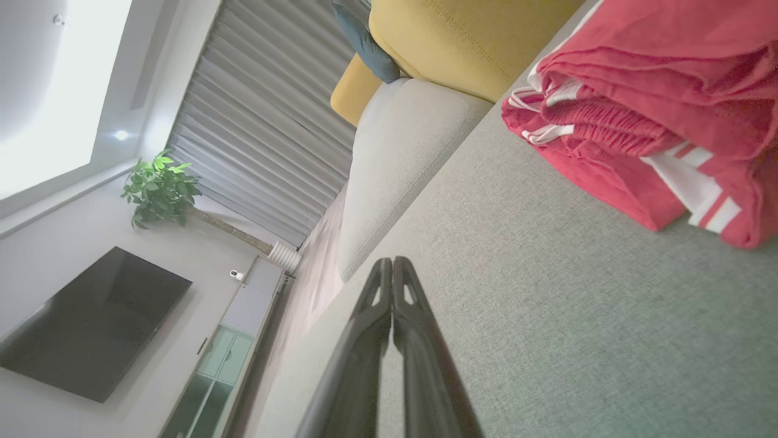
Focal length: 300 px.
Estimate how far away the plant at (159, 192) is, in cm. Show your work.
Physical size: about 71.8 cm
Edges: (157, 155), (162, 220)
Size in pixels = sqrt((162 - 157)^2 + (220 - 155)^2) = 65 px
Depth = focal length * physical size / size in pixels = 300 * 71.8 / 65 = 331.4 cm
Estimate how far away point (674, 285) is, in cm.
14.1
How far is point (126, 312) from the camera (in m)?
2.307
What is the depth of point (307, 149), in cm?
379.3
